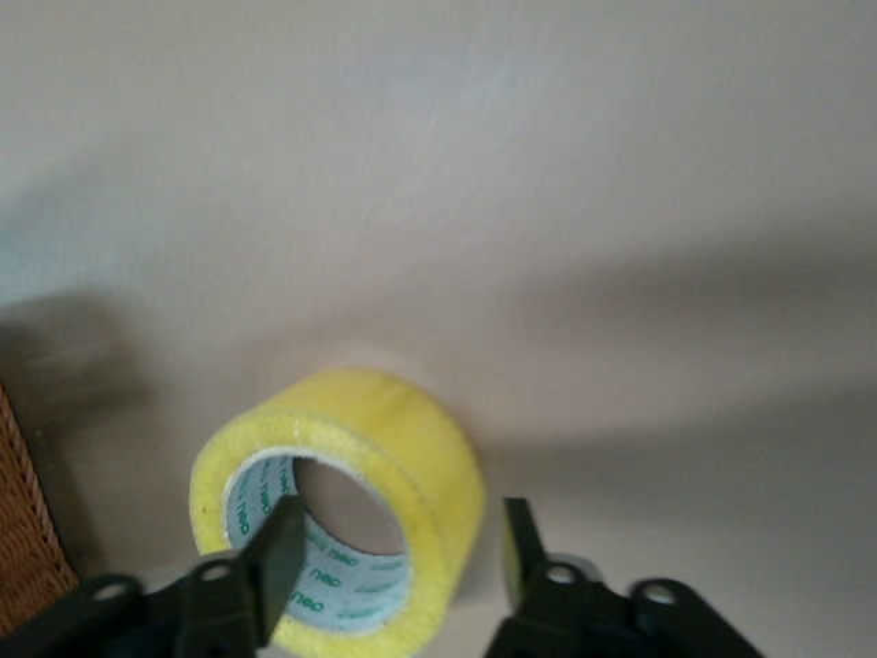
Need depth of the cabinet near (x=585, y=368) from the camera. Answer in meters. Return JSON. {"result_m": null}
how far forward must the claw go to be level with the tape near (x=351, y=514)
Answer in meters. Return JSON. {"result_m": 0.077}
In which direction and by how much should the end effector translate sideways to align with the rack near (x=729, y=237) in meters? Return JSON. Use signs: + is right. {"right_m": null}
